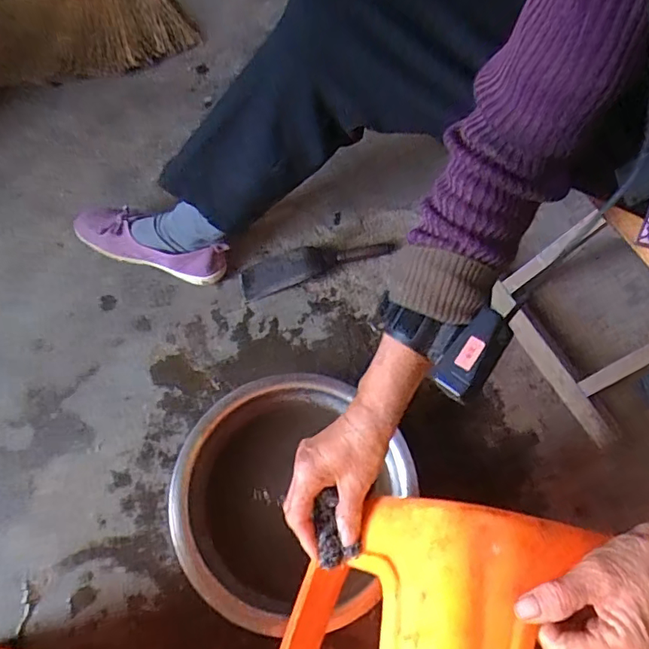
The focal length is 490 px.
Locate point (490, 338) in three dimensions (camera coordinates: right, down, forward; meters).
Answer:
(0.121, 0.010, 0.357)

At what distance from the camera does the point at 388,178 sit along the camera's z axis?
805 millimetres

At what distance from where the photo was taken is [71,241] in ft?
2.602

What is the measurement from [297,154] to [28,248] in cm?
48.8

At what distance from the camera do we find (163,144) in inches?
33.47

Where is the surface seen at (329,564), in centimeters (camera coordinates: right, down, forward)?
(0.4, 19.1, 39.1)

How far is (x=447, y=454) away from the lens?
26.59 inches

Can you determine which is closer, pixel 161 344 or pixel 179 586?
pixel 179 586

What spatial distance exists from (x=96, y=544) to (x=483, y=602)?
0.532 meters

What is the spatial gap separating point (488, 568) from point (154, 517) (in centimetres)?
48.3

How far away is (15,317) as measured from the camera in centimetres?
73.2

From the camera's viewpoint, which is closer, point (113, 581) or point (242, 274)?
point (113, 581)

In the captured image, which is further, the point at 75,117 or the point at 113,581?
the point at 75,117

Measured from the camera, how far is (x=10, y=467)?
0.674 m

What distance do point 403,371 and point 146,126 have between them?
2.292ft

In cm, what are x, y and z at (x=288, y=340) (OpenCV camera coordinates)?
(-5.4, 2.4, 73.9)

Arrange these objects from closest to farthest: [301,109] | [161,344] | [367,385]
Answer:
[367,385] → [301,109] → [161,344]

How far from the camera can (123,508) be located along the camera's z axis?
0.658m

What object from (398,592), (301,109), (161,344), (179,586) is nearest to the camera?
(398,592)

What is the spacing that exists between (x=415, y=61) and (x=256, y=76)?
0.167m

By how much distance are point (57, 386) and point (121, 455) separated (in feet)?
0.464

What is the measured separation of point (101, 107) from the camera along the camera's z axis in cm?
84.0

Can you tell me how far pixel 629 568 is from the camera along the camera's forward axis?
0.967 feet
